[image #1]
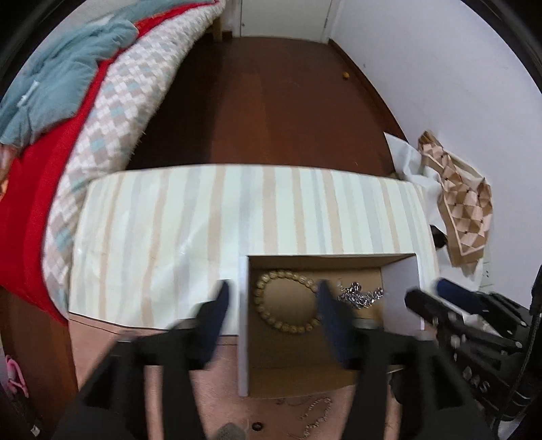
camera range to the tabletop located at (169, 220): 22.9 cm
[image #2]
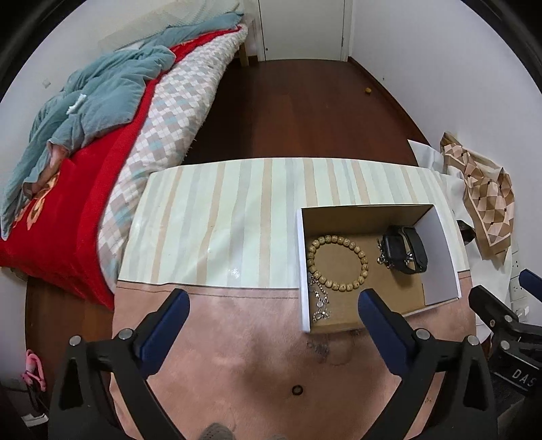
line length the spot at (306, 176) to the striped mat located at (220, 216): 14.1 cm
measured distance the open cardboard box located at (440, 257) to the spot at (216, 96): 158.4 cm
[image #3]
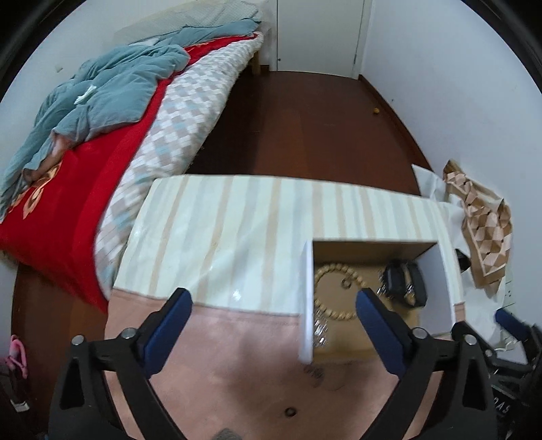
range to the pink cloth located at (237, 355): 20.4 cm
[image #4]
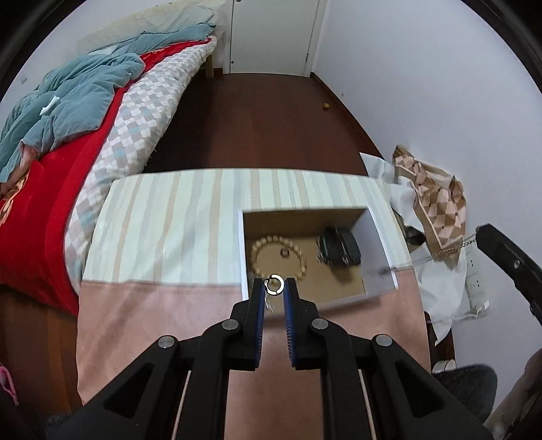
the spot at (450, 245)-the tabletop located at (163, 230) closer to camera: the tabletop located at (163, 230)
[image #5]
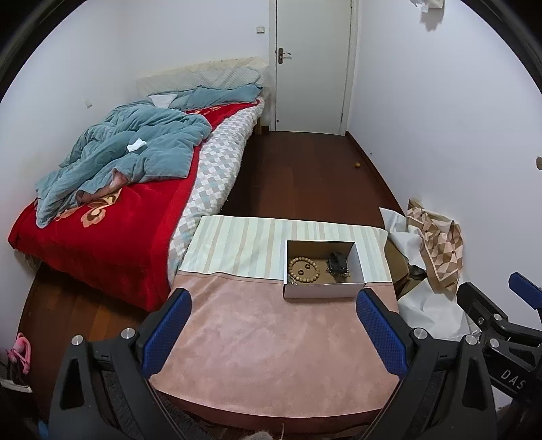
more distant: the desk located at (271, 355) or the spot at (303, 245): the spot at (303, 245)
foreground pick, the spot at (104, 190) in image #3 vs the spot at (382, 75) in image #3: the spot at (104, 190) in image #3
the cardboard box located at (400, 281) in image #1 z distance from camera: 19.9 cm
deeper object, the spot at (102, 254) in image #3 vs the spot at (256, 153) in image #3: the spot at (256, 153) in image #3
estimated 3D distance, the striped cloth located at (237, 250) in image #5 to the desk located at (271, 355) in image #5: 28.2 cm
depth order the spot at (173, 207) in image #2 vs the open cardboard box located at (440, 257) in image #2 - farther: the spot at (173, 207) in image #2
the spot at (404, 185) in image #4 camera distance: 70.3 cm
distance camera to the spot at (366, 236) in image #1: 25.1 cm
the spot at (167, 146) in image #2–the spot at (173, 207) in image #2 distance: 17.4 cm
